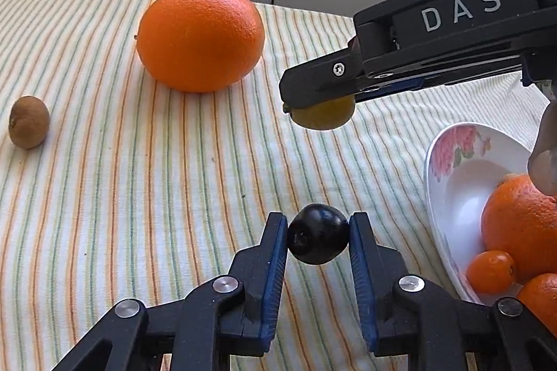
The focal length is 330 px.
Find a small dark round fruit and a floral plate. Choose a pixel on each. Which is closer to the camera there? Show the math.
Small dark round fruit: pixel (317, 234), depth ≈ 10.4 cm
Floral plate: pixel (467, 160), depth ≈ 21.0 cm
Comparison: 10.4 < 21.0
Closer to the camera: small dark round fruit
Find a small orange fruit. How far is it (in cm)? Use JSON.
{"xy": [491, 272], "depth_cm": 13.8}
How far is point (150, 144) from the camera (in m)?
0.152
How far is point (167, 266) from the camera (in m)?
0.117
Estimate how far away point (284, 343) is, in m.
0.113
